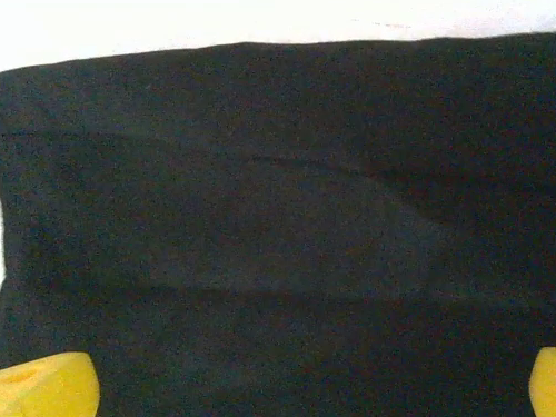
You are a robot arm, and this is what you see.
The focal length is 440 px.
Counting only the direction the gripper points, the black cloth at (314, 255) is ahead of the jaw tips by eight centimetres.
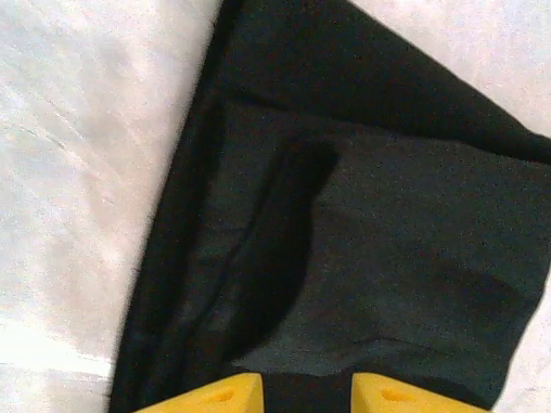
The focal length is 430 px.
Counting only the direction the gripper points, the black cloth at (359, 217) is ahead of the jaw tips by ten centimetres.
